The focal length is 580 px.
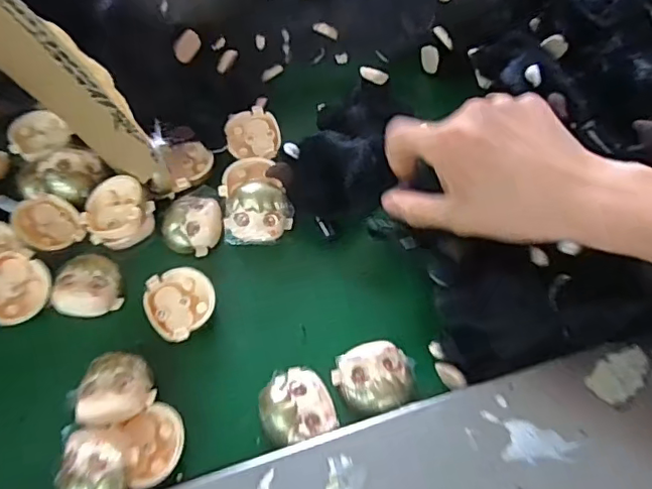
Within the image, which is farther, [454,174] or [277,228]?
[277,228]

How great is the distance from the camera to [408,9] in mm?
550

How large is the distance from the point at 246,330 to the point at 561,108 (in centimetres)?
27.4

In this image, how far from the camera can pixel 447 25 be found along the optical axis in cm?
52.2

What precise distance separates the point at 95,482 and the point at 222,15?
0.38 m

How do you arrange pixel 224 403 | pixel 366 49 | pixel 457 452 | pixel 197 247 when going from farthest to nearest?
pixel 366 49, pixel 197 247, pixel 224 403, pixel 457 452

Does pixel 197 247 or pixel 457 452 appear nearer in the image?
pixel 457 452

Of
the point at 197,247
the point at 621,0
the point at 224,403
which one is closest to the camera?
the point at 224,403

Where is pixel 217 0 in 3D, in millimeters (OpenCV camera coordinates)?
(-96, -213, 486)

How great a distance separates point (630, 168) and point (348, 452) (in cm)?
22.6

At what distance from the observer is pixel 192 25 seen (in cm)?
46.3

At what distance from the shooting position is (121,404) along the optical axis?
0.34 m

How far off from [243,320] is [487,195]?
0.618 feet

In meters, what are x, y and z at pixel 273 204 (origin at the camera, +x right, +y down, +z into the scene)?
(-0.041, -0.031, 0.430)

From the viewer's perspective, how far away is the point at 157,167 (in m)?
0.43

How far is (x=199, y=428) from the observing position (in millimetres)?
371

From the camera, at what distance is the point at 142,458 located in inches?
13.34

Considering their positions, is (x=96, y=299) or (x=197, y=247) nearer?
(x=96, y=299)

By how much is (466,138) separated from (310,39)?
0.845 ft

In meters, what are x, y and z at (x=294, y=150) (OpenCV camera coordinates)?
(-0.026, -0.075, 0.452)

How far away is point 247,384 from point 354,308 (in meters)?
0.09

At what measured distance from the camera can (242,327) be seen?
413mm

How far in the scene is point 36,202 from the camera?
425 millimetres
